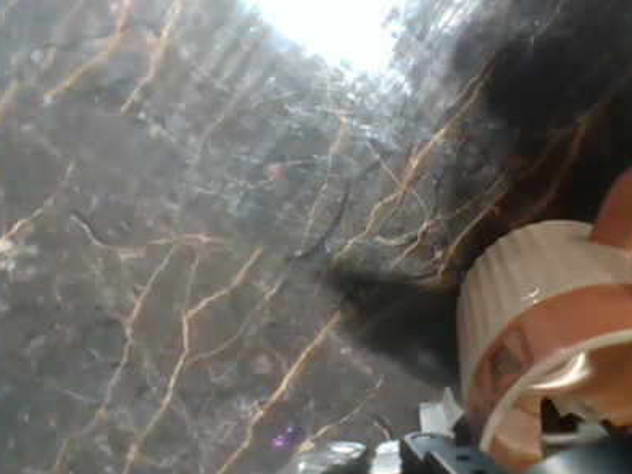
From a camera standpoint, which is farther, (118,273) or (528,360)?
(118,273)

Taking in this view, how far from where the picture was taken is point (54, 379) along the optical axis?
31.3cm

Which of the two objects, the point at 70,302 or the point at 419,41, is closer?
the point at 419,41

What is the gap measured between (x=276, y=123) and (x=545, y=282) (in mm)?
115

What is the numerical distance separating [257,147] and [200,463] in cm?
14.2

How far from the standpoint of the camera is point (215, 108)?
0.889 ft

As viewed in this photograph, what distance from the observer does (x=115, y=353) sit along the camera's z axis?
306 millimetres

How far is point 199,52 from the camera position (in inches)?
10.46

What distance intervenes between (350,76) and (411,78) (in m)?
0.02

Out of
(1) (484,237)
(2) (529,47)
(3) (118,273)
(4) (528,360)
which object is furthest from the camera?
(3) (118,273)

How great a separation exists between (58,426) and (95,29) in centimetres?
16.5

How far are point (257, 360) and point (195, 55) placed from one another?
12.1 centimetres

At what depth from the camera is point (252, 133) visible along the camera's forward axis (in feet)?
0.89

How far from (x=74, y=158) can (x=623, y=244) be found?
0.20 m

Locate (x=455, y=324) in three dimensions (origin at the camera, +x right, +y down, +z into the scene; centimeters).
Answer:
(5.5, 3.4, 28.2)

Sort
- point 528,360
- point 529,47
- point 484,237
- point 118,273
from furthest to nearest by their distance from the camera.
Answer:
1. point 118,273
2. point 484,237
3. point 529,47
4. point 528,360

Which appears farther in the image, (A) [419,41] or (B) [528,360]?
(A) [419,41]

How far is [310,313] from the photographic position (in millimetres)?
292

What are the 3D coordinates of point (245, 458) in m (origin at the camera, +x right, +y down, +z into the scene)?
(-0.030, 0.095, 0.316)

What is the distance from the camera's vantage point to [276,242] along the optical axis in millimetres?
284

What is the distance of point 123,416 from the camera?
0.32m

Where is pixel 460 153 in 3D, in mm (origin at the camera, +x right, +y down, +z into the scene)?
(53, -31, 266)

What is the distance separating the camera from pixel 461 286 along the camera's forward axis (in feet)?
0.92
